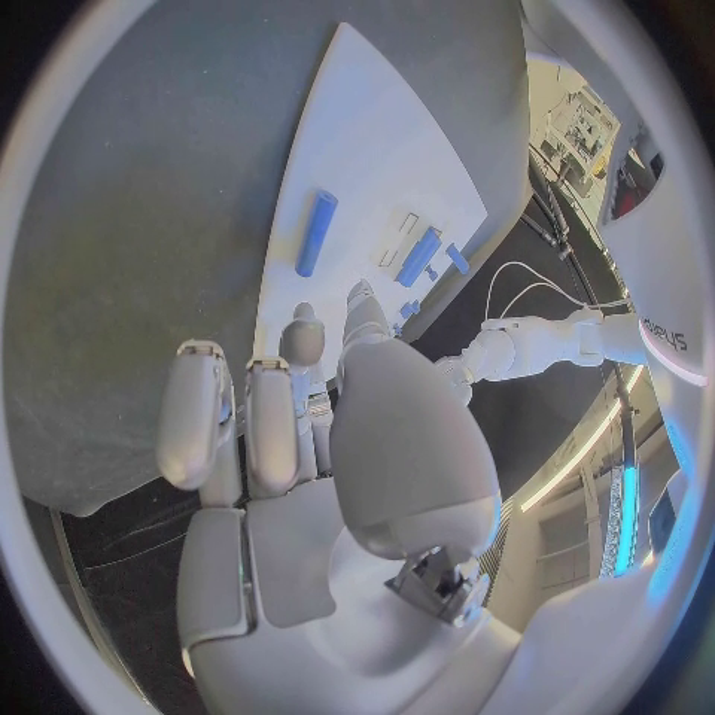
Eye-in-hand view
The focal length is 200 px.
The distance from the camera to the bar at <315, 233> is 11.5 cm.
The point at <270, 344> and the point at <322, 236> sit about 11.6 cm from each other.
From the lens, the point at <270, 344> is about 19.9 cm away.
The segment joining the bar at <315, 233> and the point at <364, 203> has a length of 5.2 cm.
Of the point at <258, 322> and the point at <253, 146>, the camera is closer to the point at <253, 146>.
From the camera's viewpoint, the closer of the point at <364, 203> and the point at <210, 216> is the point at <210, 216>.
